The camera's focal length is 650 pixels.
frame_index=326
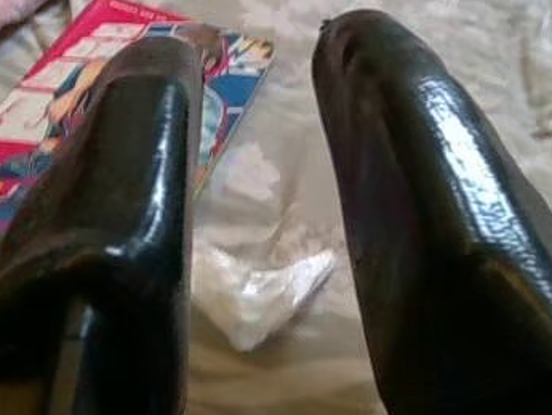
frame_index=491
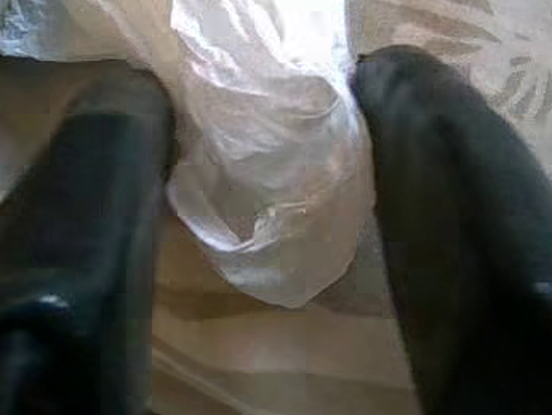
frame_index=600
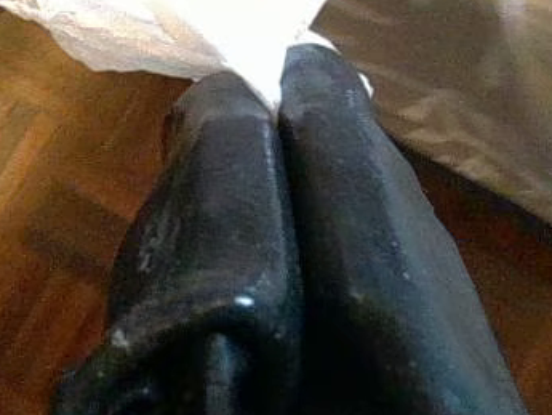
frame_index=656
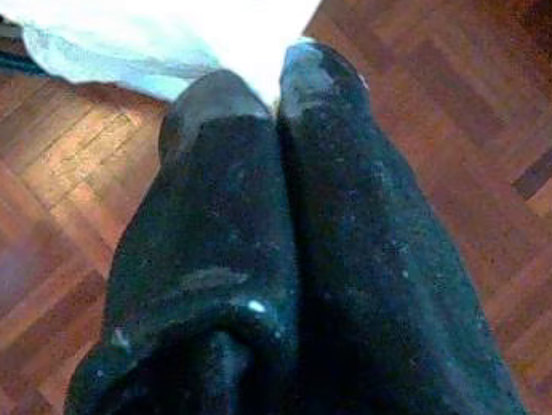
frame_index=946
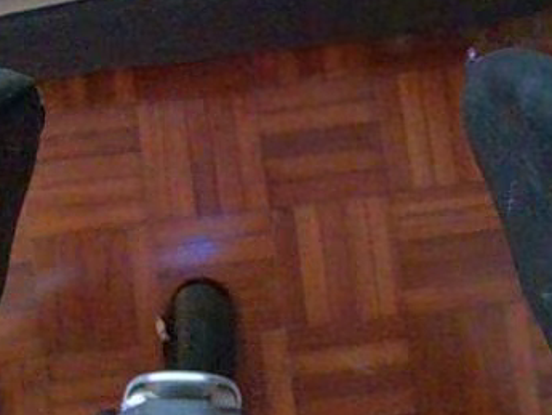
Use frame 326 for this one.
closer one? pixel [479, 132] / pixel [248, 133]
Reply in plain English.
Closer: pixel [479, 132]

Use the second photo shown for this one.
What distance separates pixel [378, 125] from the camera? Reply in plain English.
9.8 cm from the camera.

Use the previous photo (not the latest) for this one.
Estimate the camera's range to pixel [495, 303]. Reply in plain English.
About 71.5 cm from the camera.

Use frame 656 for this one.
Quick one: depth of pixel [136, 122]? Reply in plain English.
Roughly 64.4 cm from the viewpoint.

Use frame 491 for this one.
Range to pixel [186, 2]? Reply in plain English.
It's roughly 9.8 cm from the lens.

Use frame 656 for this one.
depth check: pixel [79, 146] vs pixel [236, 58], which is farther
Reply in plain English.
Probably pixel [79, 146].

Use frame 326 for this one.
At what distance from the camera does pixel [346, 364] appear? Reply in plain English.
35.7 cm.

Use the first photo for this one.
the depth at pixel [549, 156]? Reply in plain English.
44.6 cm from the camera.

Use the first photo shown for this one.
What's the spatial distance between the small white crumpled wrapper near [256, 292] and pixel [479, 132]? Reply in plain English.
Estimated: 29.9 cm.

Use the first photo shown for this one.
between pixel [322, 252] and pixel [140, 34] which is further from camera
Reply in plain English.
pixel [140, 34]

